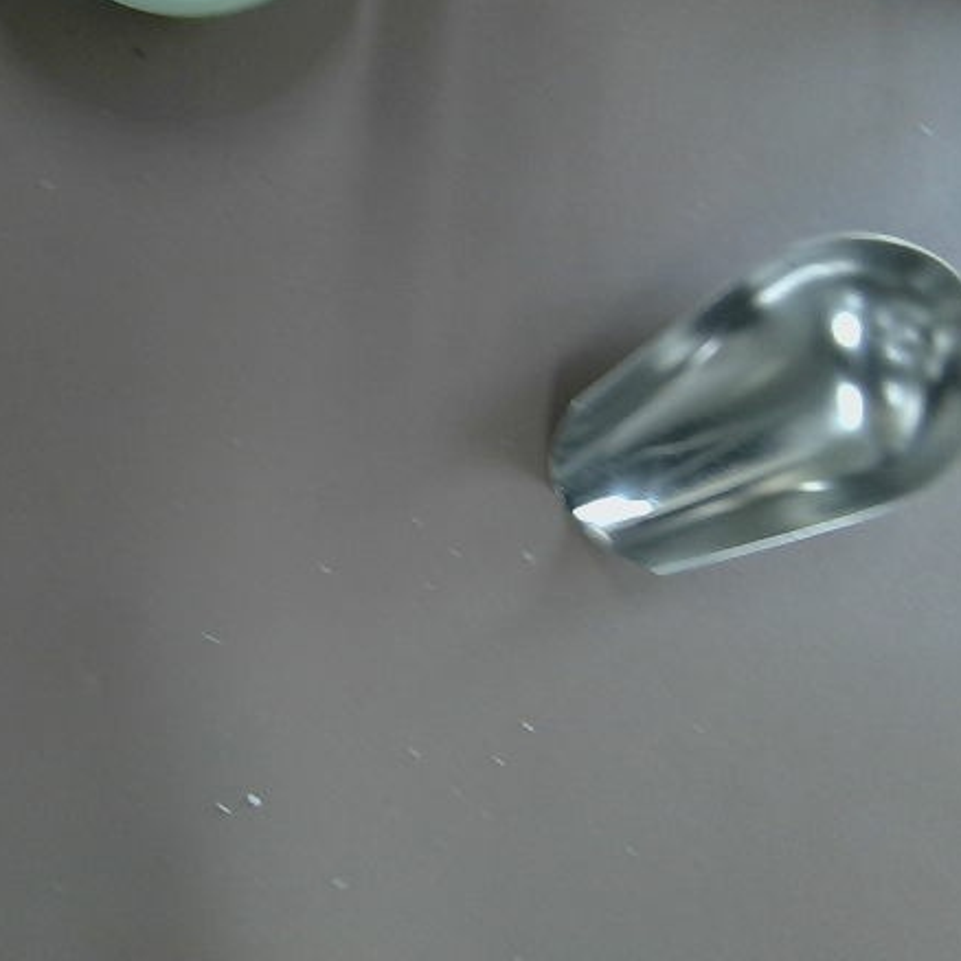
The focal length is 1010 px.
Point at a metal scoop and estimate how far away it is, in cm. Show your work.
Location: (804, 402)
Edge pixels: (744, 281), (888, 507)
Size in the image = √((888 - 744)² + (507 - 281)²) = 268 px
Real size ≈ 9.3 cm
Distance from the camera = focal length × real size / size in the image = 1010 × 9.3 / 268 = 35.0 cm
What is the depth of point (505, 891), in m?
0.373
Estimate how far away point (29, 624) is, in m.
0.359
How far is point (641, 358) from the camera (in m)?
0.353
